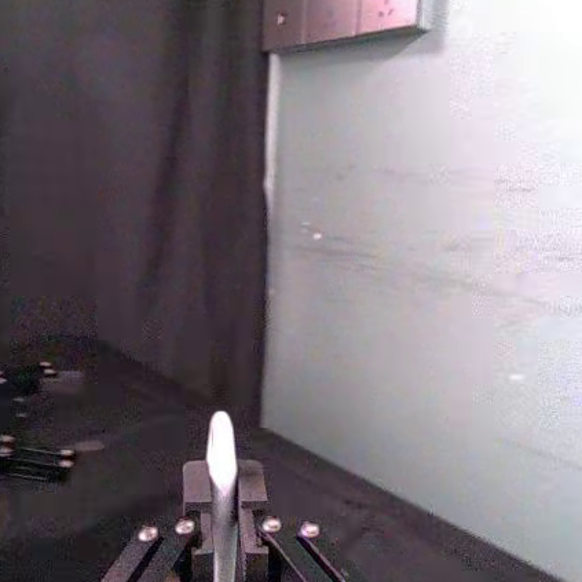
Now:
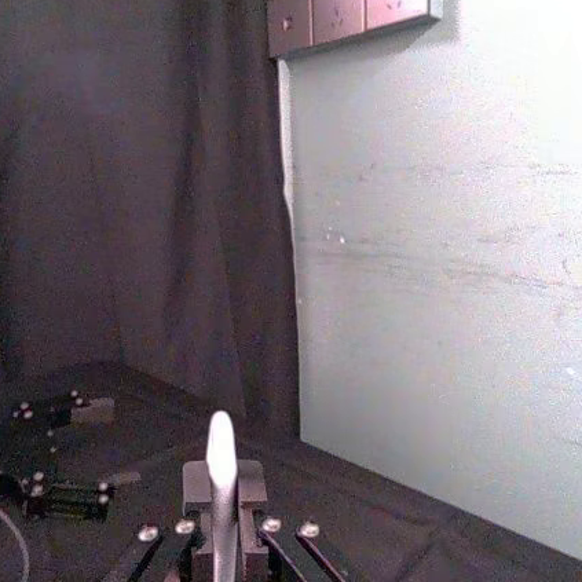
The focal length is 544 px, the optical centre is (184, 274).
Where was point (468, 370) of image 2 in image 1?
[424, 370]
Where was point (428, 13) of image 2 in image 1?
[417, 24]
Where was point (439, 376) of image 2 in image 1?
[397, 373]
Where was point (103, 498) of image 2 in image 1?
[67, 463]
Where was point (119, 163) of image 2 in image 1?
[106, 142]
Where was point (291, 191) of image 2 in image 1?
[271, 184]
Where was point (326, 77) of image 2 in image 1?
[316, 76]
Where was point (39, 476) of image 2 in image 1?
[5, 439]
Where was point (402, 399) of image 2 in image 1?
[361, 393]
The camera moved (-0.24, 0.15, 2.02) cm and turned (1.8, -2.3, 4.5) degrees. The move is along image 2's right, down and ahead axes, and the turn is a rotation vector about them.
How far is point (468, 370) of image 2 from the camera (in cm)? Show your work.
Same point in image 1: (424, 370)
Lens distortion: small
Without the rotation = (424, 370) rotated by (-1.8, 2.3, -4.5) degrees = (460, 369)
Disparity in x = 460 - 468 = -8 px, too small to triangulate
Estimated depth ~ 75.2 cm
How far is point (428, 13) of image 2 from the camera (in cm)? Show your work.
Same point in image 1: (417, 24)
Lens distortion: small
Without the rotation = (417, 24) rotated by (-1.8, 2.3, -4.5) degrees = (420, 22)
Disparity in y = 22 - 13 = 9 px, too small to triangulate
Estimated depth ~ 67.7 cm
